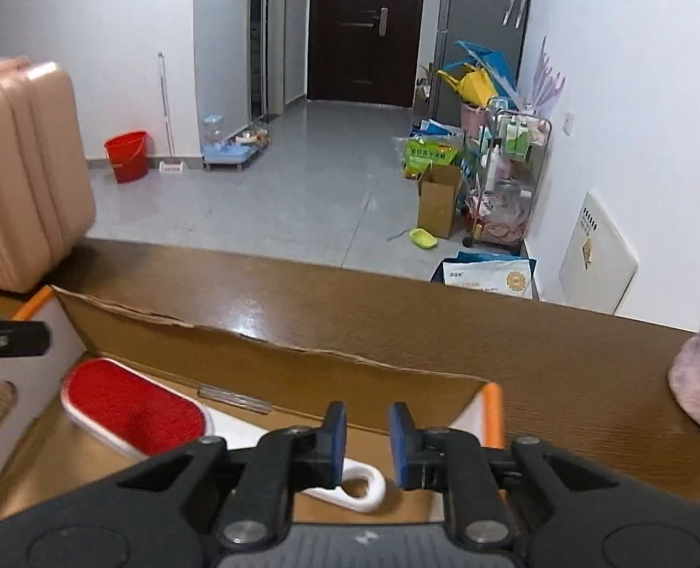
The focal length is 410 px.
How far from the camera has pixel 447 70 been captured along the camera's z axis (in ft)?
7.150

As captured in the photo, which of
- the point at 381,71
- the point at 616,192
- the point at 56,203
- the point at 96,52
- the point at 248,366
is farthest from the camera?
the point at 381,71

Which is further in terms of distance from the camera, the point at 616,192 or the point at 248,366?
the point at 616,192

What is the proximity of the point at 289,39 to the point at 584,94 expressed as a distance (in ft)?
10.800

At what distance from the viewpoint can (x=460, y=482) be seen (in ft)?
0.247

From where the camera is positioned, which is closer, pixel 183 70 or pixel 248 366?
pixel 248 366

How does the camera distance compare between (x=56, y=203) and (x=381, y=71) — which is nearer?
(x=56, y=203)

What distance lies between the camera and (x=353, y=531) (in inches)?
2.31

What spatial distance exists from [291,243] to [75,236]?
1519 mm

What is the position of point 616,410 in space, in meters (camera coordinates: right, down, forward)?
(0.219, 0.101, 0.275)

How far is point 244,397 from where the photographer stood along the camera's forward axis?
0.267 metres

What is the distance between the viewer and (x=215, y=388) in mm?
271

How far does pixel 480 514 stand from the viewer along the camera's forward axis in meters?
0.062

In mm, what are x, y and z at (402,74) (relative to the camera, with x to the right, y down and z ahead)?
(544, -2287, 4018)

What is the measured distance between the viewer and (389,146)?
3071mm

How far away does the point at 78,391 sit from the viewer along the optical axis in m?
0.237

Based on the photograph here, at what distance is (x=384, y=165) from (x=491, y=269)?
1679mm

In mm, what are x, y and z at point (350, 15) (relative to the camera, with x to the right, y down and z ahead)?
(-30, -2871, 3702)

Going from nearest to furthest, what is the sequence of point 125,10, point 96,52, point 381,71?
point 125,10 < point 96,52 < point 381,71

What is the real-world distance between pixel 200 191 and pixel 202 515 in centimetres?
254.4

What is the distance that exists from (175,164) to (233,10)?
123.5 centimetres

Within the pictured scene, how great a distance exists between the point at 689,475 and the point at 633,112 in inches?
39.19

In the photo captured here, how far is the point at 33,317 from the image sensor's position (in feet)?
0.797
